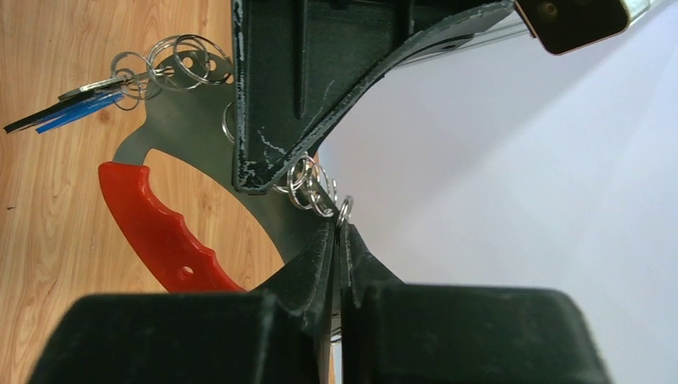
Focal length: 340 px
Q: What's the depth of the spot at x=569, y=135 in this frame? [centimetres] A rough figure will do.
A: About 75 cm.
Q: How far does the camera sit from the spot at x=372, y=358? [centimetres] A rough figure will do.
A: The spot at x=372, y=358 sits about 3 cm away.
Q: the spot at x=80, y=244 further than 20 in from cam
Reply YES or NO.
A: NO
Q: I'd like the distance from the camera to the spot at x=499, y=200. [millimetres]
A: The depth is 772 mm.
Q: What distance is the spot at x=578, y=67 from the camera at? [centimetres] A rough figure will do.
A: Approximately 78 cm.
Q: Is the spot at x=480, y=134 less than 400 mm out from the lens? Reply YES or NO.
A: NO
